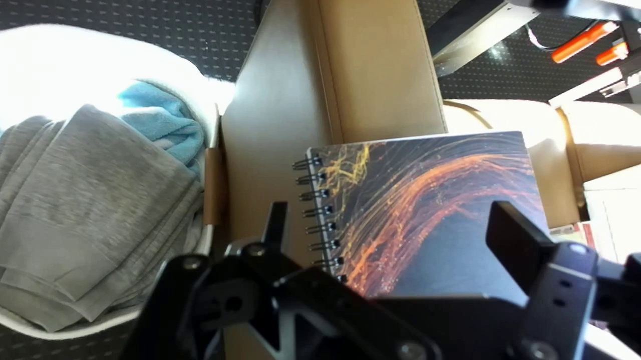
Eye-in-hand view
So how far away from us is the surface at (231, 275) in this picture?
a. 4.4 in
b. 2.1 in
a.
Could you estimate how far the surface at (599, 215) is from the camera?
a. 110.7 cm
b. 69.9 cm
b.
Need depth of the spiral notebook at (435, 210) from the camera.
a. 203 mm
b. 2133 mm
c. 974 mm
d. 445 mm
a.
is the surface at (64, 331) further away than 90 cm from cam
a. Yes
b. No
b.
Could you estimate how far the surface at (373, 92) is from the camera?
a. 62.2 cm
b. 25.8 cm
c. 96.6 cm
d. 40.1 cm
b.
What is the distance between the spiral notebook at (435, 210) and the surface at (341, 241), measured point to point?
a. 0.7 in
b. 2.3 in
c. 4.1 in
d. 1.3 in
b.
